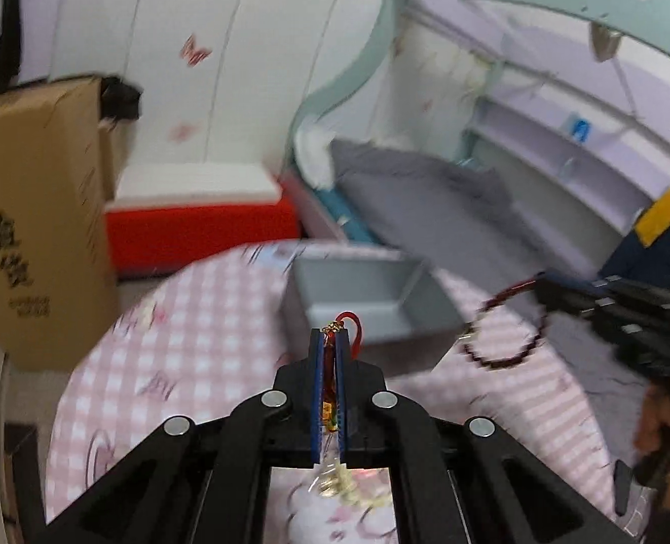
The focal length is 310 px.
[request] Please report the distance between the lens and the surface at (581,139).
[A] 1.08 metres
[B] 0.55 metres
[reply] [A]
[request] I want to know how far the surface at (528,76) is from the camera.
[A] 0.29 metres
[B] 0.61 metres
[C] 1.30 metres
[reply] [C]
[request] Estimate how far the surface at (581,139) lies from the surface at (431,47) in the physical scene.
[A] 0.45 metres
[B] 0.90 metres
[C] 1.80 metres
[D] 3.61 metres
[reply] [B]
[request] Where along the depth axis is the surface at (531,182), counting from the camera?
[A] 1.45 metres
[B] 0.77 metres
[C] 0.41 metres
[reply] [A]
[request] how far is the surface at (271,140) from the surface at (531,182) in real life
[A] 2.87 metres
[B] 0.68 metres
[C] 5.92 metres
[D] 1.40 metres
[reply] [D]
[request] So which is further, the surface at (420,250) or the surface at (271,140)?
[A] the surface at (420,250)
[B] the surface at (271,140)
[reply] [B]
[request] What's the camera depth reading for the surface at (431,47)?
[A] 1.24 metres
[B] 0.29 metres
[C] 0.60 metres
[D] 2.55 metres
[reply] [A]
